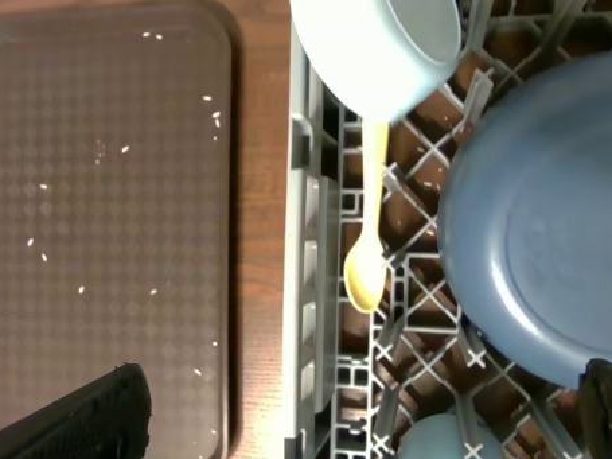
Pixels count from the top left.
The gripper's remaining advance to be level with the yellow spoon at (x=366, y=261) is 21 cm.
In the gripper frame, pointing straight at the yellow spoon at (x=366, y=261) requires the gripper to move down.
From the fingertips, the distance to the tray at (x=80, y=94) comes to 42 cm.
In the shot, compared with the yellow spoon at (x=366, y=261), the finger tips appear lower.
